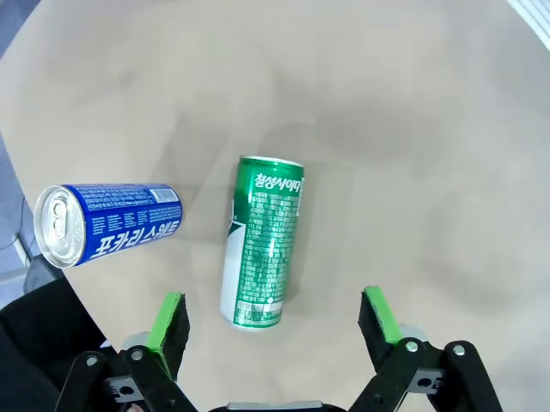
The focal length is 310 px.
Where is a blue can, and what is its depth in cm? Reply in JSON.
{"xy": [84, 222], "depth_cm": 15.6}
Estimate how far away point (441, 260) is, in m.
0.243
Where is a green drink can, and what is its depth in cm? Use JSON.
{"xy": [270, 184], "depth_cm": 21.6}
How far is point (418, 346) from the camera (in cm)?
9.1
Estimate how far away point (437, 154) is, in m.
0.236
